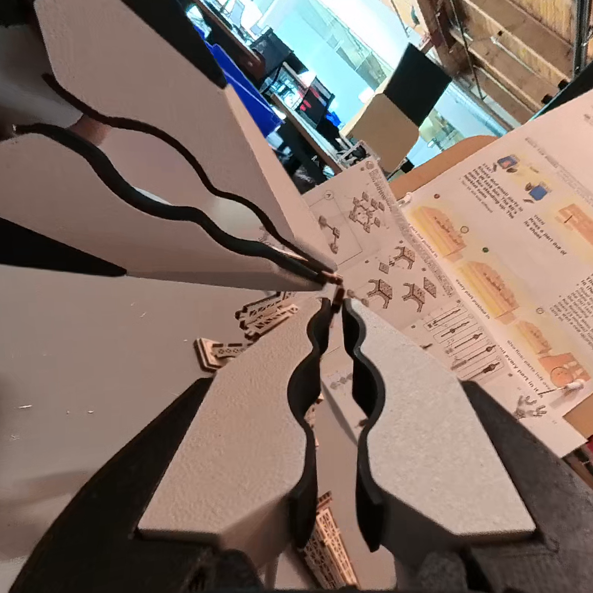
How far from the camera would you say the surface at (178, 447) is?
around 77 millimetres
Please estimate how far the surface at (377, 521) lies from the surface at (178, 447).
around 39 millimetres
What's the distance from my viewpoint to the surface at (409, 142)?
around 1943 millimetres
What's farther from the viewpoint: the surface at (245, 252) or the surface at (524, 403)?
the surface at (524, 403)
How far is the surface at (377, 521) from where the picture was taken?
around 68 millimetres
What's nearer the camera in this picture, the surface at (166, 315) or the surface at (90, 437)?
the surface at (90, 437)
